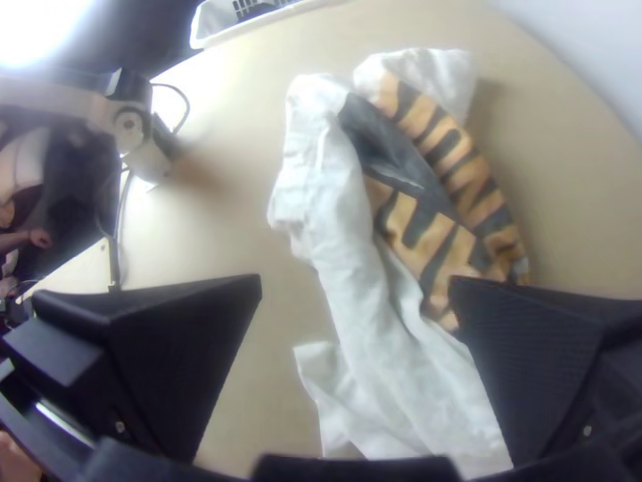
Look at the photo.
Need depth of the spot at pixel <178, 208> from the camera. 35.7 cm
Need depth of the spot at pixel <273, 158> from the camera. 35.6 cm
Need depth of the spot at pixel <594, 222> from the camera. 24.4 cm
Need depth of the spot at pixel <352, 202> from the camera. 23.6 cm
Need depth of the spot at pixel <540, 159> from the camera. 28.5 cm
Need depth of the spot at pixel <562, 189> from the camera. 26.7 cm
